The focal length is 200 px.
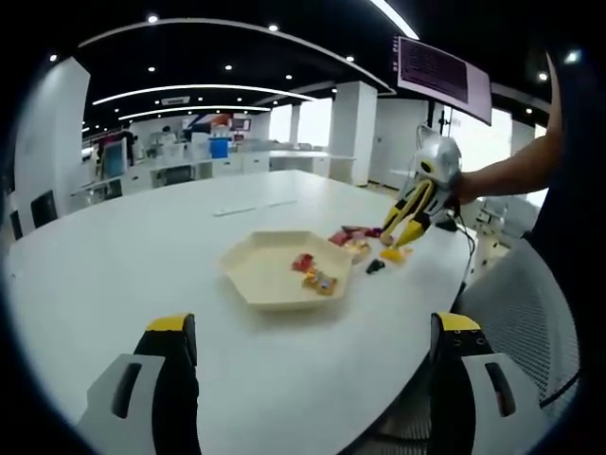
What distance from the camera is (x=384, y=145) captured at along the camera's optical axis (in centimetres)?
454.8

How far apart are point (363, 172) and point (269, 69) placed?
10.845 ft

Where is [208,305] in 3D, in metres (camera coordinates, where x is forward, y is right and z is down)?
(0.246, -0.146, 0.106)

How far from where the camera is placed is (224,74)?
329.5 centimetres

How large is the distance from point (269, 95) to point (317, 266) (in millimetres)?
6390

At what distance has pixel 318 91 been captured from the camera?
15.148 ft

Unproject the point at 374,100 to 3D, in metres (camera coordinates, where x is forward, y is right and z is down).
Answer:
(3.730, 1.458, -3.017)

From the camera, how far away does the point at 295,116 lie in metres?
5.12

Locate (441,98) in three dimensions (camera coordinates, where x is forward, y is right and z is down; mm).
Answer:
(624, 605, -616)

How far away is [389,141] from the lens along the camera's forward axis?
4.42 metres

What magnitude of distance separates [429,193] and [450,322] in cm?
28.7

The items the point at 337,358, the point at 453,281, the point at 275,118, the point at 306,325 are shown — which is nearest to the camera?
the point at 337,358

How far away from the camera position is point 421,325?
0.783ft

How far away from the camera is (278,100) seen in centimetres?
511.7

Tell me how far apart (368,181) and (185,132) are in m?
5.99

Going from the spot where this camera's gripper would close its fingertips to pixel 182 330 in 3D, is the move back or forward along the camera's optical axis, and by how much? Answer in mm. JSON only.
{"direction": "back", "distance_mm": 46}

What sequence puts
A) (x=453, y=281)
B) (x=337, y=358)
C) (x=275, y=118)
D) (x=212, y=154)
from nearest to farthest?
(x=337, y=358)
(x=453, y=281)
(x=212, y=154)
(x=275, y=118)

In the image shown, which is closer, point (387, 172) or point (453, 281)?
point (453, 281)

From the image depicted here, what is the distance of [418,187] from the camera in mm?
331

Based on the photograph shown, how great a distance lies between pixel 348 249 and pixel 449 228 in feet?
1.46

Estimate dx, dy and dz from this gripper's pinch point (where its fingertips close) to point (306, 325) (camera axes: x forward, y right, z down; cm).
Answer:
(11.6, -0.4, 7.2)

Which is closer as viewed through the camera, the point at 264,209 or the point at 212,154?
the point at 264,209

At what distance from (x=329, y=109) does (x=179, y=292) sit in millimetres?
5663

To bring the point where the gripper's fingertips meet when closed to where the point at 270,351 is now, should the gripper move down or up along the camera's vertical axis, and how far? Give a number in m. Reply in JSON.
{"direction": "down", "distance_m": 0.087}

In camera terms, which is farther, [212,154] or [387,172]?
[387,172]

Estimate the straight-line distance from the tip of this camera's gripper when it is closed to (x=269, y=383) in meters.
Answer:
0.12

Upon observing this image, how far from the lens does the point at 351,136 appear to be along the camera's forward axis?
3.90 metres
